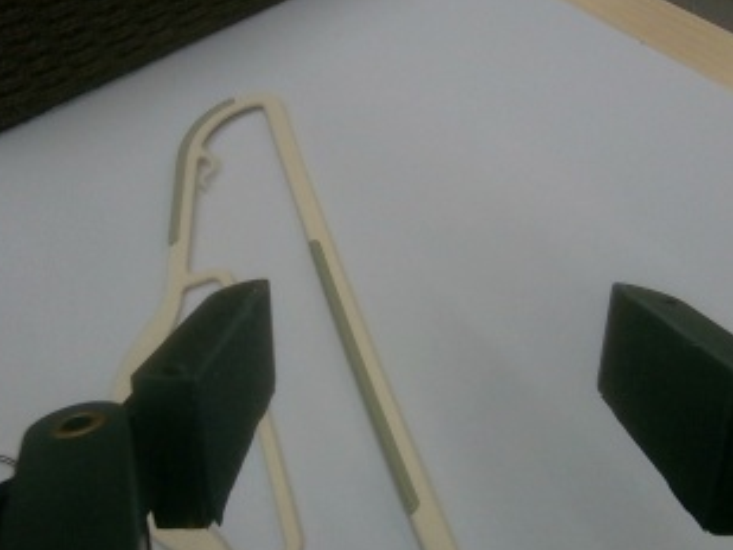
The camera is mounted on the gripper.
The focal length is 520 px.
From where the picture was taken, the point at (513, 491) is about 21 cm away.
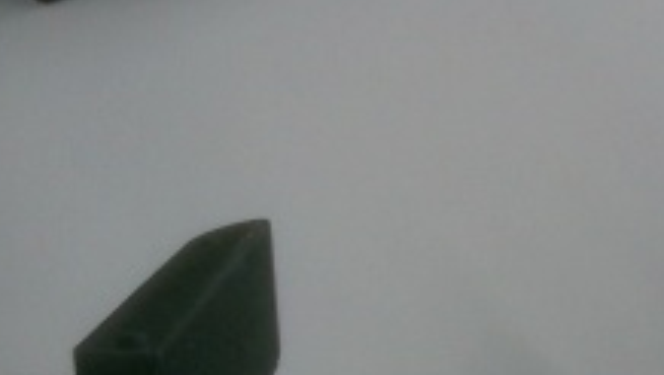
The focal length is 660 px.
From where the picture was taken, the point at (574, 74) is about 28 cm away.
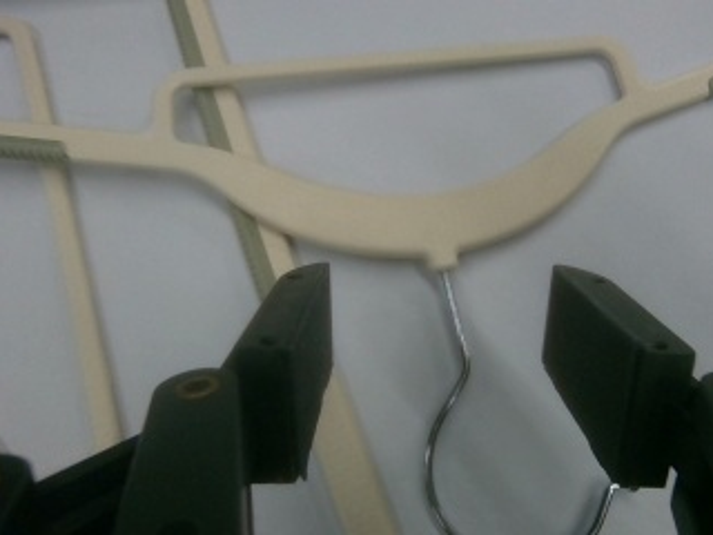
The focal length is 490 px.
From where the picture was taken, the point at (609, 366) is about 7 cm away.
